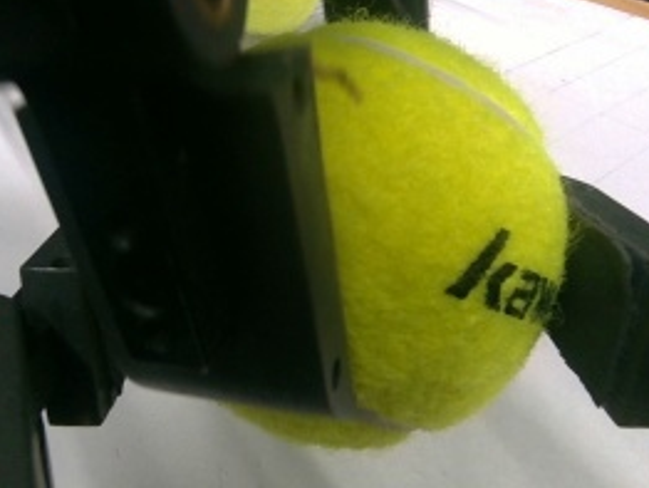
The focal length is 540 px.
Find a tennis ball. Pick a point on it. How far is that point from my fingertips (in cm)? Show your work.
Where the fingertips would meet: at (338, 221), depth ~ 11.2 cm
Tennis ball: at (449, 204), depth ~ 5.2 cm
Ahead = object depth - fingertip depth = 5.2 - 11.2 = -6.0 cm
Right of the fingertips ~ 0.6 cm
Down from the fingertips ~ -0.5 cm
Straight-line distance = sqrt(ahead**2 + right**2 + down**2) = sqrt((-6.0)**2 + 0.6**2 + (-0.5)**2) = 6.1 cm
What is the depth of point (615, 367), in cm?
7.2
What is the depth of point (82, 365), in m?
0.068
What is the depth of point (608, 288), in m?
0.073
